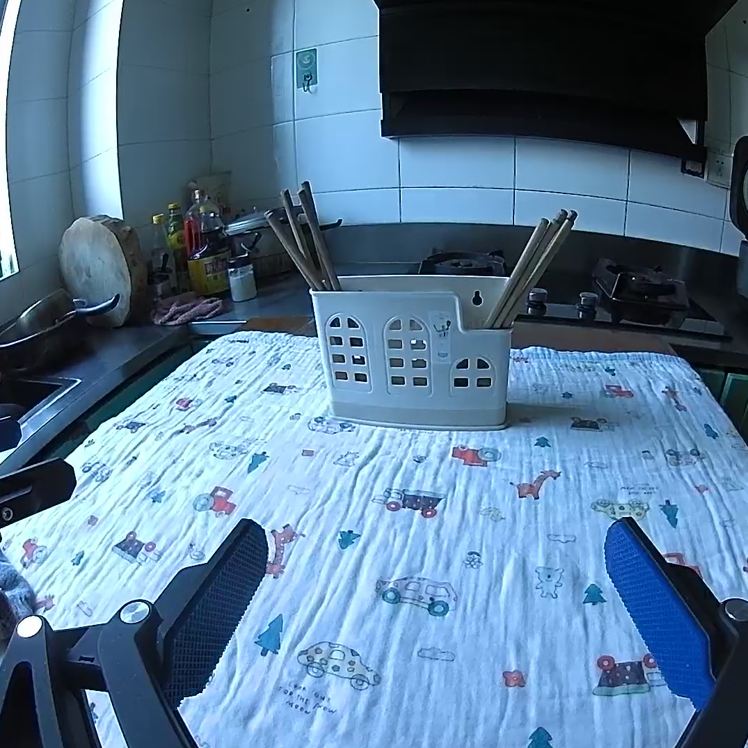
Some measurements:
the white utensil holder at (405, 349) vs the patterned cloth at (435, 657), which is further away The white utensil holder.
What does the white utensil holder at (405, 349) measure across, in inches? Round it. 7 inches.
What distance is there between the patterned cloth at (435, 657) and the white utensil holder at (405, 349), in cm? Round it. 27 centimeters.
